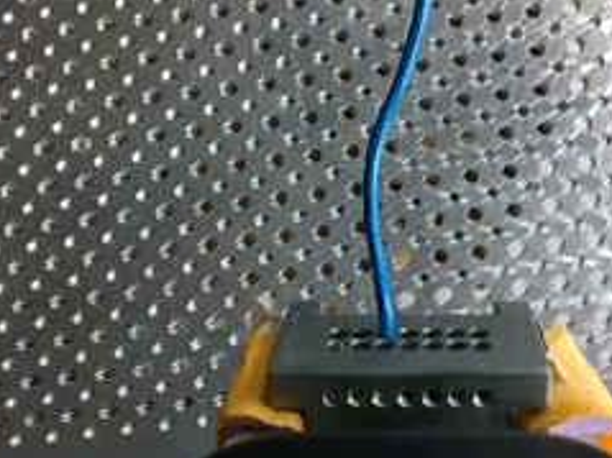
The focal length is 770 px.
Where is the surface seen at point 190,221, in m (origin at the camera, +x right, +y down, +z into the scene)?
(-0.059, -0.004, 0.412)

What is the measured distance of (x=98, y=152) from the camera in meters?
0.419

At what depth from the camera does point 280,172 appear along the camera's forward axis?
40.5cm

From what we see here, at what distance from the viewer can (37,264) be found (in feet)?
1.388

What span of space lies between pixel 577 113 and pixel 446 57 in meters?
0.073

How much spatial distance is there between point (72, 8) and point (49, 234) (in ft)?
0.388

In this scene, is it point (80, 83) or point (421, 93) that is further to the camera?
point (80, 83)

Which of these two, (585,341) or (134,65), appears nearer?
(585,341)

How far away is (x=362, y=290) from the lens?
0.397 meters

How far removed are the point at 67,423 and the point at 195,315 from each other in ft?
0.287

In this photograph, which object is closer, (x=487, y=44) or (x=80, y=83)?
(x=487, y=44)

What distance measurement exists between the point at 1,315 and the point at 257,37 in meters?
0.198

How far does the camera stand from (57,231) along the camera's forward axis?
0.422m

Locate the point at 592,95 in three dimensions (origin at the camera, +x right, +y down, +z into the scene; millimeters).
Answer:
(146, -68, 382)

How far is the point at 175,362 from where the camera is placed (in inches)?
16.21

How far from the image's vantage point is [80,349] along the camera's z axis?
41.9 centimetres

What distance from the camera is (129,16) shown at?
419 mm

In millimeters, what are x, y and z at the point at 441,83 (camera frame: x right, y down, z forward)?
(70, -76, 397)

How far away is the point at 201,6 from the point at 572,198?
0.216m

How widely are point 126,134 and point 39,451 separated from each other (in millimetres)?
172

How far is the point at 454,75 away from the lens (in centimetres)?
39.2
